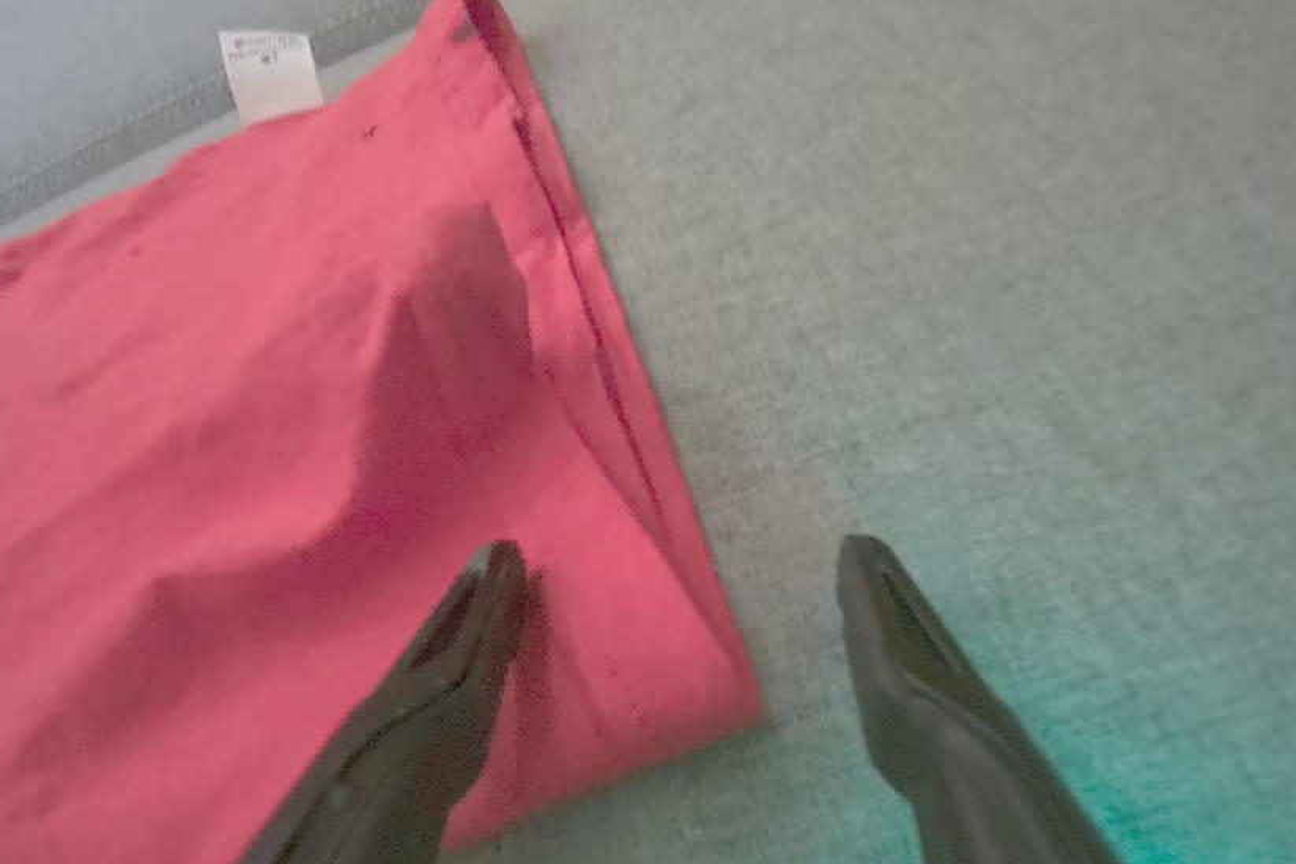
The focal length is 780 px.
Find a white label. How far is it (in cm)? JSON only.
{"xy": [271, 66], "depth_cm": 22.7}
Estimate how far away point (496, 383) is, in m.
0.123
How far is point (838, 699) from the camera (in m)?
0.101
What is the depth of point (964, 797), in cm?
7.1
